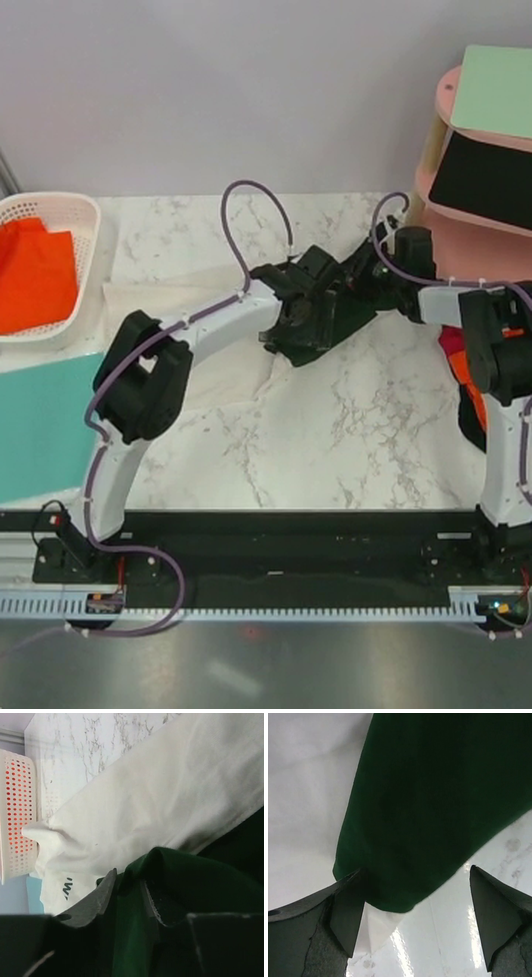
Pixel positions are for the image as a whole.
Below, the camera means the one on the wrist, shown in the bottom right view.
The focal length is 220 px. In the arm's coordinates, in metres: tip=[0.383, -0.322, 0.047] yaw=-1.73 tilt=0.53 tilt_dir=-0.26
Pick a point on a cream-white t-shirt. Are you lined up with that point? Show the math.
Cream-white t-shirt: pixel (290, 812)
Spot straight below the gripper: (416, 857)
Error right in the image ≈ -0.095 m
Error up in the image ≈ 0.036 m
Image right, in the arm's axes = (cos(yaw), sin(yaw)) = (cos(-1.73), sin(-1.73)) = (-0.159, -0.987)
Image up, in the arm's axes = (-sin(yaw), cos(yaw)) = (0.987, -0.159)
Move = error right × image right + error up × image up = -0.095 × (-0.159, -0.987) + 0.036 × (0.987, -0.159) = (0.051, 0.088) m
New position = tip + move = (0.383, -0.322) + (0.051, 0.088) = (0.434, -0.234) m
Distance to move = √(0.051² + 0.088²) = 0.102 m
Lined up (within 0.02 m)? 0.102 ≥ 0.02, so no
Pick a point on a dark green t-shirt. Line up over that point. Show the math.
Dark green t-shirt: pixel (450, 795)
Spot straight below the gripper: (416, 857)
Error right in the image ≈ 0.027 m
Error up in the image ≈ 0.049 m
Image right, in the arm's axes = (cos(yaw), sin(yaw)) = (cos(-1.73), sin(-1.73)) = (-0.159, -0.987)
Image up, in the arm's axes = (-sin(yaw), cos(yaw)) = (0.987, -0.159)
Move = error right × image right + error up × image up = 0.027 × (-0.159, -0.987) + 0.049 × (0.987, -0.159) = (0.044, -0.034) m
New position = tip + move = (0.383, -0.322) + (0.044, -0.034) = (0.427, -0.356) m
Distance to move = √(0.044² + (-0.034)²) = 0.056 m
Lined up to begin with (within 0.02 m)? 0.056 ≥ 0.02, so no
